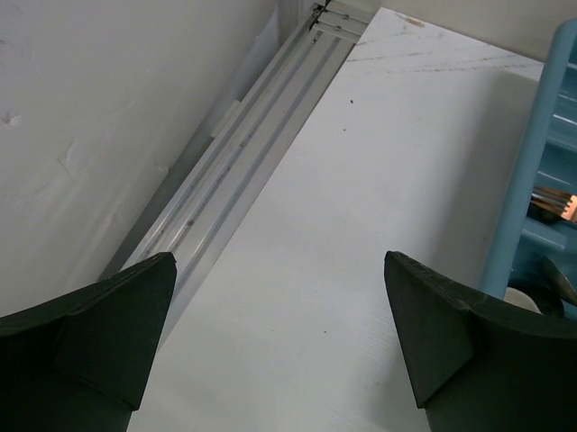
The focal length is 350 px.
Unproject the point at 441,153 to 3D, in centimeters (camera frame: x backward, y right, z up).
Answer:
(-42.7, 18.3, 8.2)

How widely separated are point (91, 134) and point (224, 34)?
24.4cm

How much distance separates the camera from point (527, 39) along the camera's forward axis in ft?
1.560

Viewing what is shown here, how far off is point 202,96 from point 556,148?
0.430 metres

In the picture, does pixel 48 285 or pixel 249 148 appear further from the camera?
pixel 249 148

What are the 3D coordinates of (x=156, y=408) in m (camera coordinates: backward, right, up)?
(-0.320, -0.123, -0.171)

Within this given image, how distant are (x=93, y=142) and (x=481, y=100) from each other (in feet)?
1.527

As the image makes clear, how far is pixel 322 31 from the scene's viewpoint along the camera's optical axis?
532 millimetres

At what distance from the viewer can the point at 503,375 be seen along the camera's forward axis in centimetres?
6.7

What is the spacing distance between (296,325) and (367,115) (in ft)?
0.900

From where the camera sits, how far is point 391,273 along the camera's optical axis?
0.141 meters

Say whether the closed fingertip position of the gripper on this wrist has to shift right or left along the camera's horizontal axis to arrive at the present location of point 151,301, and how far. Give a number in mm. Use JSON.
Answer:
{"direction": "left", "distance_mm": 44}

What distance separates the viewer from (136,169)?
41.6 centimetres

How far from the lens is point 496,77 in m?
0.474

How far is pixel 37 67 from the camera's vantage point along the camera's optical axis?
0.843 ft

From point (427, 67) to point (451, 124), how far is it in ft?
0.324

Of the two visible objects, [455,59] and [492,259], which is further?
[455,59]

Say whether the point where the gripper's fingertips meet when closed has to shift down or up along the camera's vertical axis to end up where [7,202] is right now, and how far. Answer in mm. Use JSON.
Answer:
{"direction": "up", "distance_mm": 31}

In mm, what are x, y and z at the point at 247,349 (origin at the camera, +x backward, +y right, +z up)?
(-340, -42, -124)

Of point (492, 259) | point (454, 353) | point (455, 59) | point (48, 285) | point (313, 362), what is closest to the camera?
point (454, 353)

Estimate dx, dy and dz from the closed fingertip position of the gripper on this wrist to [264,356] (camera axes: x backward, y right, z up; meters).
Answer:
(-0.188, -0.020, -0.114)

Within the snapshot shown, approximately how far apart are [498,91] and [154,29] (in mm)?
429

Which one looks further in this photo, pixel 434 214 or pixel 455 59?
pixel 455 59

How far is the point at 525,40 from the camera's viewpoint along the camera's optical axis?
0.479 meters

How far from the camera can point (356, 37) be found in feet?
1.705

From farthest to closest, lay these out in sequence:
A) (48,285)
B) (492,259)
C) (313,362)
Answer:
(48,285)
(313,362)
(492,259)

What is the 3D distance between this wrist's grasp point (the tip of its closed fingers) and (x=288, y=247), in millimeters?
232
